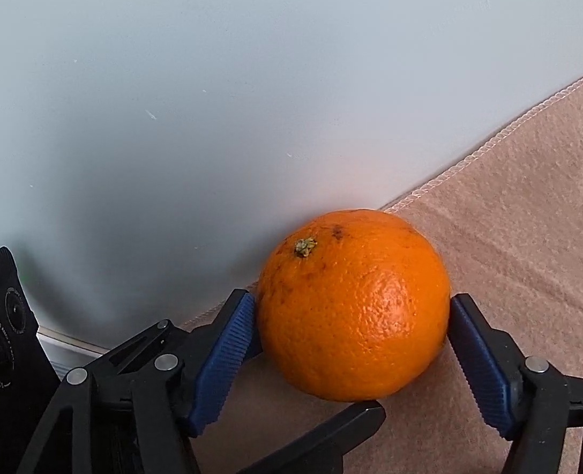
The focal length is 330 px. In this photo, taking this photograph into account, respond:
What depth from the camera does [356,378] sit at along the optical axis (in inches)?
3.58

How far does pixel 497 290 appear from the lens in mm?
108

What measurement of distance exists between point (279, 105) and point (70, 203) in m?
0.088

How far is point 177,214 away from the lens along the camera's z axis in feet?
0.411

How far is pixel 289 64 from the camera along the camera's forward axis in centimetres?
8.7

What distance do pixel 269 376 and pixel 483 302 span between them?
104 mm

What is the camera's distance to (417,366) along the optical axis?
9.3 cm

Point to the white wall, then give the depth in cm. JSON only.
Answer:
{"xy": [239, 61], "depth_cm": 8.3}

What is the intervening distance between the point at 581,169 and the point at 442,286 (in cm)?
8.6

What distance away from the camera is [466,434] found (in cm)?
9.3

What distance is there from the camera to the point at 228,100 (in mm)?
92

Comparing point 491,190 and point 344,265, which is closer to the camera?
point 344,265

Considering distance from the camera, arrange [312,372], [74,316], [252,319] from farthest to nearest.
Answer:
[74,316], [252,319], [312,372]

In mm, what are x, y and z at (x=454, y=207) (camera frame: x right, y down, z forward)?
(70, -12, 129)

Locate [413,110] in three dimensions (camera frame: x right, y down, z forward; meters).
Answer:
(0.043, -0.046, 0.108)

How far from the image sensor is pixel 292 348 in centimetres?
9.9

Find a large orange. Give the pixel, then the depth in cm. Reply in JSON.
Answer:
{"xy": [354, 305], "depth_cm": 9.1}

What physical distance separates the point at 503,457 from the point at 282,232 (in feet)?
0.434

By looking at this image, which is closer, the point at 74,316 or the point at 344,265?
the point at 344,265
